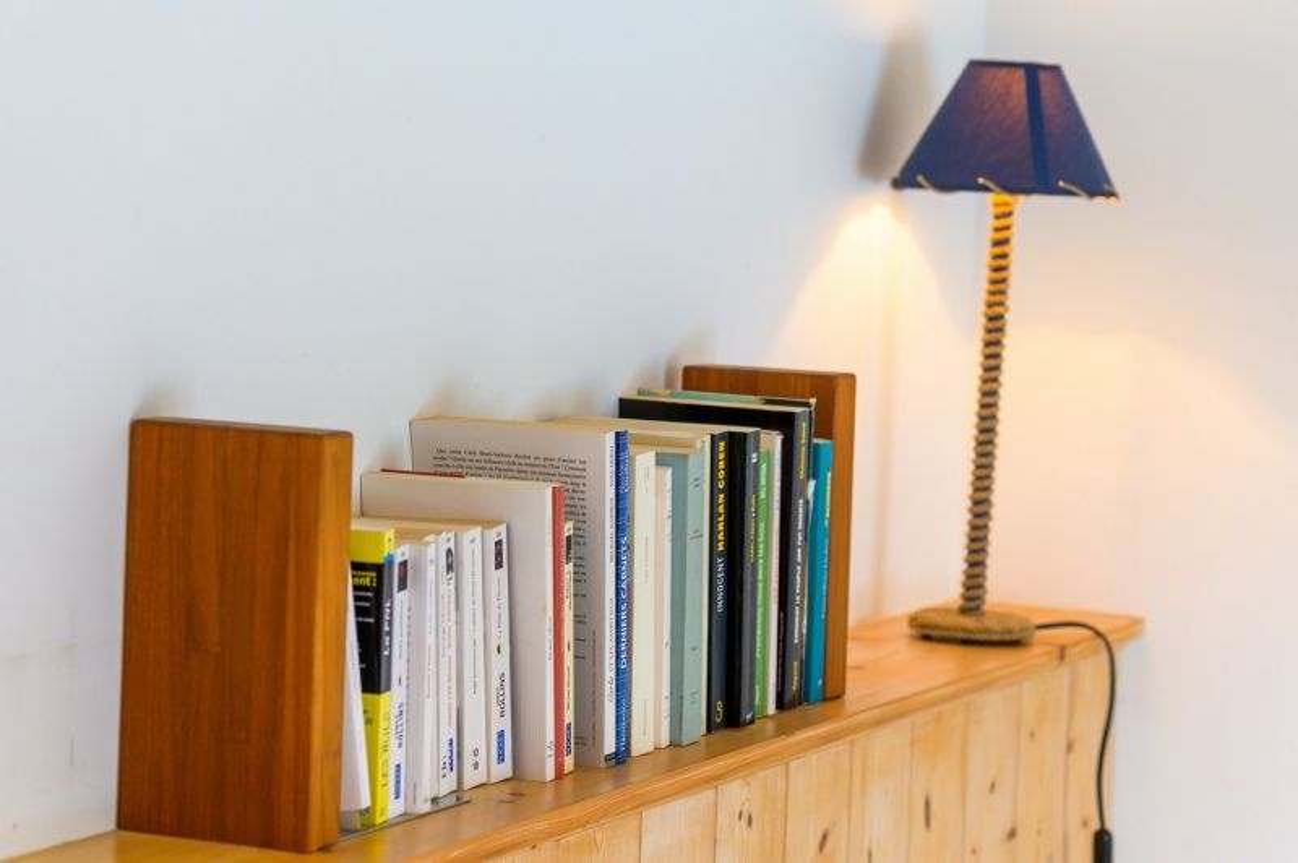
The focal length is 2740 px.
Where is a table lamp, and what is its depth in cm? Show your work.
Position in the image: (1000, 163)
Edges: (971, 639), (1014, 65)
Size in the image = sqrt((1014 - 971)^2 + (639 - 65)^2) = 576 px
Real size: about 48.0 cm
Distance = focal length * real size / size in the image = 2740 * 48.0 / 576 = 228.3 cm
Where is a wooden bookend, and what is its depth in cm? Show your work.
Position in the image: (234, 633)
Edges: (231, 841), (237, 425)
Size in the image = sqrt((237 - 231)^2 + (841 - 425)^2) = 416 px
Real size: about 24.7 cm
Distance = focal length * real size / size in the image = 2740 * 24.7 / 416 = 162.7 cm
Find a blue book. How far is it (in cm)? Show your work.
Position in the image: (623, 588)
Edges: (620, 763), (623, 432)
Size in the image = sqrt((623 - 620)^2 + (763 - 432)^2) = 331 px
Real size: about 22.0 cm
Distance = focal length * real size / size in the image = 2740 * 22.0 / 331 = 182.1 cm
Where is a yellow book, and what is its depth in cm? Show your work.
Position in the image: (373, 657)
Edges: (373, 528), (380, 823)
Size in the image = sqrt((380 - 373)^2 + (823 - 528)^2) = 295 px
Real size: about 18.0 cm
Distance = focal length * real size / size in the image = 2740 * 18.0 / 295 = 167.2 cm
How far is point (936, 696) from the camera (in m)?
2.130
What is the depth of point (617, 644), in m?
1.830
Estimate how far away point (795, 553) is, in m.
2.002
